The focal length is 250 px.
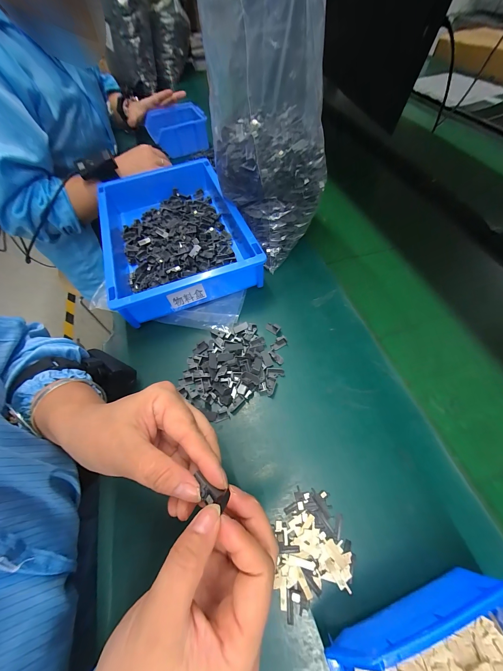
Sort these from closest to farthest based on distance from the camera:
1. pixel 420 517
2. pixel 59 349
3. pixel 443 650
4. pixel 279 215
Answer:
pixel 443 650 → pixel 420 517 → pixel 59 349 → pixel 279 215

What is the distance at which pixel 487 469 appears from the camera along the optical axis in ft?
0.83

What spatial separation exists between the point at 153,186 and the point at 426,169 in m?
0.67

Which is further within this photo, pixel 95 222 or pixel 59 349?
pixel 95 222

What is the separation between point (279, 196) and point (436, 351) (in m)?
0.30

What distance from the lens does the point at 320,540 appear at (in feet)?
0.74

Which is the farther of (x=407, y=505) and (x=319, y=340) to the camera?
(x=319, y=340)

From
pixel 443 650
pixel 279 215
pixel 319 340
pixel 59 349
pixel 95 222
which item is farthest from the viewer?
pixel 95 222

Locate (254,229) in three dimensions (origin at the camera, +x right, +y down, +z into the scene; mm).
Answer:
(5, -167, 389)

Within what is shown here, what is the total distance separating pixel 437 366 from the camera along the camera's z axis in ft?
1.04

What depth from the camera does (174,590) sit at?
119 mm

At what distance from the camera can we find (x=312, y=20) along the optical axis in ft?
0.81

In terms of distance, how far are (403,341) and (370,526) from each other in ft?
0.73

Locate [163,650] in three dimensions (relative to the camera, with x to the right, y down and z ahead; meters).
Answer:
(-0.040, 0.142, 0.111)

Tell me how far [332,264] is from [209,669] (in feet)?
1.39

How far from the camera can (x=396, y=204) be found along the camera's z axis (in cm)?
71.7

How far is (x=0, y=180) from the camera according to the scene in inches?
16.66

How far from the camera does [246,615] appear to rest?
0.12 m

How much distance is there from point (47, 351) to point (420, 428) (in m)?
0.41

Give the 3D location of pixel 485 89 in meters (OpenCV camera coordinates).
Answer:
(0.753, -0.793, 0.794)

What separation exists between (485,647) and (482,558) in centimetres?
5.5

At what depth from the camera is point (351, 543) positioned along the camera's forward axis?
0.23 meters
